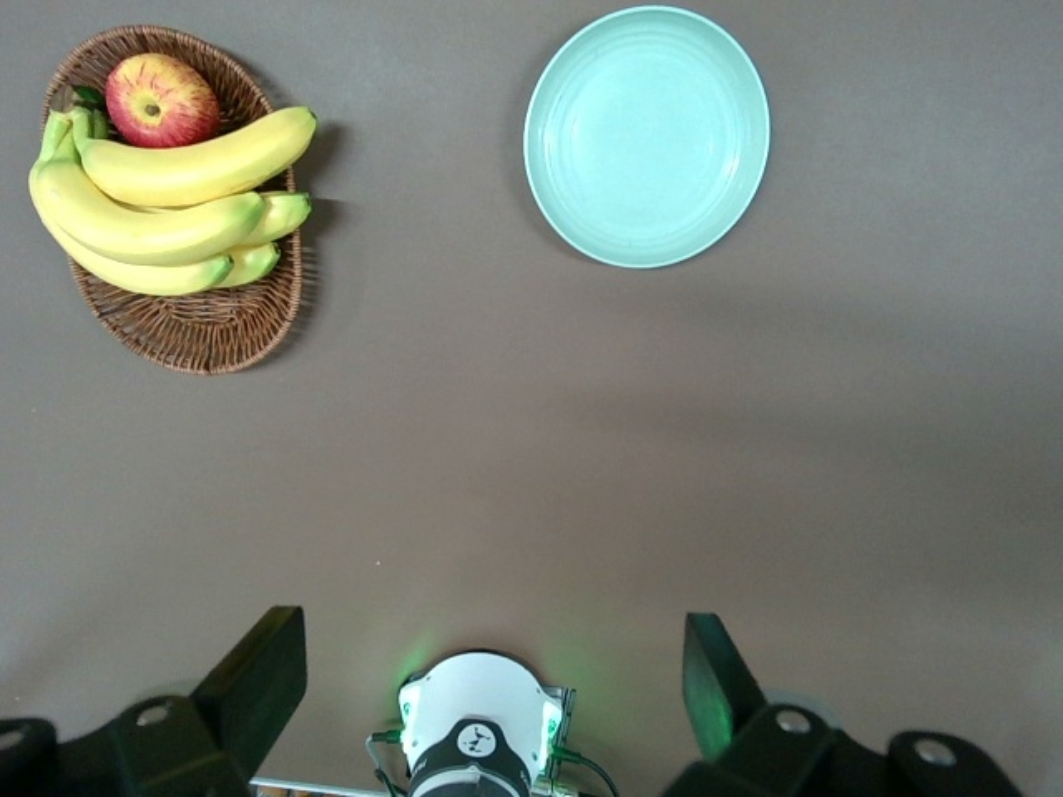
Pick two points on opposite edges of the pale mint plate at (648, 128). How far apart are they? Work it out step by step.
Actual span ≈ 19.8 cm
Opposite edges: (525, 126), (768, 147)
Span in the image = √((768 − 525)² + (147 − 126)²) = 244 px
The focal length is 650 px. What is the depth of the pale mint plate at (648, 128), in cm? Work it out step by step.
Depth = focal length × actual span ÷ span in the image = 650 × 19.8 ÷ 244 = 52.7 cm
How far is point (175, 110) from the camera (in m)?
0.475
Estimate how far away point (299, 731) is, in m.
0.774
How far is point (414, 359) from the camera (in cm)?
61.2
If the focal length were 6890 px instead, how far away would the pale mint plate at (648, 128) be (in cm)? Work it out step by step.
Depth = focal length × actual span ÷ span in the image = 6890 × 19.8 ÷ 244 = 559.1 cm
